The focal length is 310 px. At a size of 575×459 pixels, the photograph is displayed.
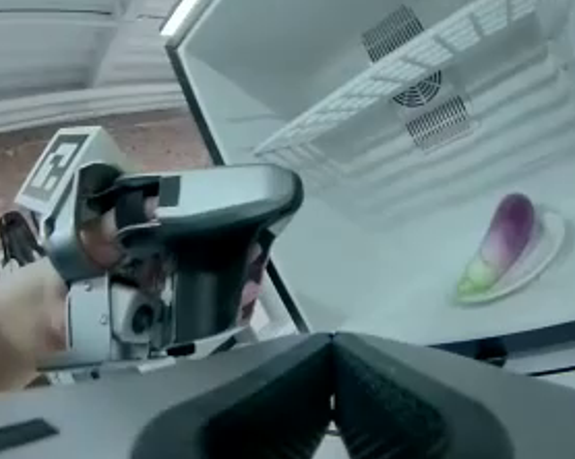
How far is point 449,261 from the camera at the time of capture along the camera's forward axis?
407 mm

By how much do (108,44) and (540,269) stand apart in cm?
290.3

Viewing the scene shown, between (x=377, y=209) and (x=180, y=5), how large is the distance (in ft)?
7.058

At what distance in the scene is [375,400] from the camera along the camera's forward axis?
0.274 ft

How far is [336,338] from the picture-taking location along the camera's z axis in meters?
0.103

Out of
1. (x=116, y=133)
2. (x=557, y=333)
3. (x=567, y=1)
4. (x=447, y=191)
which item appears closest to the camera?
(x=567, y=1)

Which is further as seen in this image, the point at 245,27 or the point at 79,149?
the point at 245,27

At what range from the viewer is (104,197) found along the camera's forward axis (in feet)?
0.571

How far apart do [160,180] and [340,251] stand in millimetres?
313

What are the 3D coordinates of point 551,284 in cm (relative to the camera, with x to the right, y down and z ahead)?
(23.0, 5.6, 21.9)

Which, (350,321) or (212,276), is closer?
(212,276)

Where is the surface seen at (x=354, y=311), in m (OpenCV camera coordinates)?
(0.087, 0.110, 0.406)

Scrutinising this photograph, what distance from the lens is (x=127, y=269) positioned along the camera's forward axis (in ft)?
0.595

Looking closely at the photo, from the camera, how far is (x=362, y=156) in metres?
0.470

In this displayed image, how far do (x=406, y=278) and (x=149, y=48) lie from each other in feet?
10.241

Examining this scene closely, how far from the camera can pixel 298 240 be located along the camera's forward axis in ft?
1.287

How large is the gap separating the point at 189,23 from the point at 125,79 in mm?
3171

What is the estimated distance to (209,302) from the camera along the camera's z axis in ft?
0.646

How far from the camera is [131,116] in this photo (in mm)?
2980

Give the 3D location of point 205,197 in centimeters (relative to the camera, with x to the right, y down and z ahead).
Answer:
(-4.3, -1.6, 16.3)

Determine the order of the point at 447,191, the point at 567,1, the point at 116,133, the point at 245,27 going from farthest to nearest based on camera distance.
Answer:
1. the point at 116,133
2. the point at 447,191
3. the point at 245,27
4. the point at 567,1

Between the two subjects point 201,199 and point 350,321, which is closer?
point 201,199

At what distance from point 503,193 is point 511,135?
80mm
